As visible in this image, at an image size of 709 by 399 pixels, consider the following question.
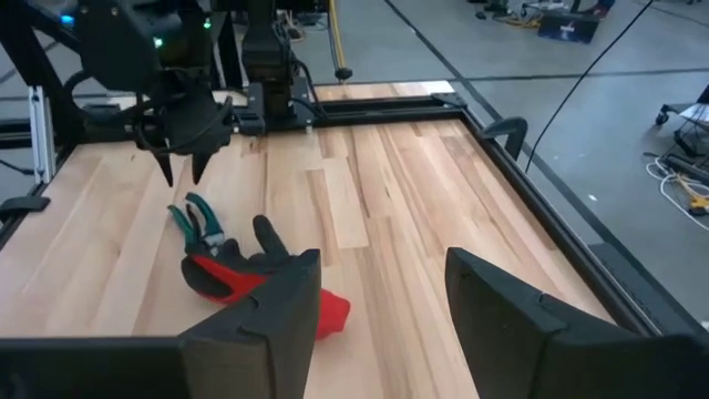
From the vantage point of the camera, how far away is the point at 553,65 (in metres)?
3.229

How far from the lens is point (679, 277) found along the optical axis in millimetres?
1516

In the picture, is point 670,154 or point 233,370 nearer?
point 233,370

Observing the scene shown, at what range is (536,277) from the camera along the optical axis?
444mm

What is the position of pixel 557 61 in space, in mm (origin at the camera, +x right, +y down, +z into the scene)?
(1930, -1315, 3322)

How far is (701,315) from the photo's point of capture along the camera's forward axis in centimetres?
138.1

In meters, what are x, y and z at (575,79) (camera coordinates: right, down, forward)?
(1.914, -1.049, 3.033)

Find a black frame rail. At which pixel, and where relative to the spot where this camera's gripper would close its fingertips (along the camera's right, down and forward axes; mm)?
[366, 108], offset (19, -210, 622)

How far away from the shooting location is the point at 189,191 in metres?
0.545

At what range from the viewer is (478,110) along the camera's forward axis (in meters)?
2.585

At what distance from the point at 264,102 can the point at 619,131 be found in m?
2.681

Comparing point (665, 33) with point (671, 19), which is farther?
point (671, 19)

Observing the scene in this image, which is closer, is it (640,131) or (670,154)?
(670,154)

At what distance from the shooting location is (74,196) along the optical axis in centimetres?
53.0

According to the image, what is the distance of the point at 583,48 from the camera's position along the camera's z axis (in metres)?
3.578

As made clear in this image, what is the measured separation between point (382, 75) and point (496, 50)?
52.16 inches

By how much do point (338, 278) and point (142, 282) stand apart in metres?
0.233

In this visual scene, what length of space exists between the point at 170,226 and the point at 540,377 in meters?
0.512
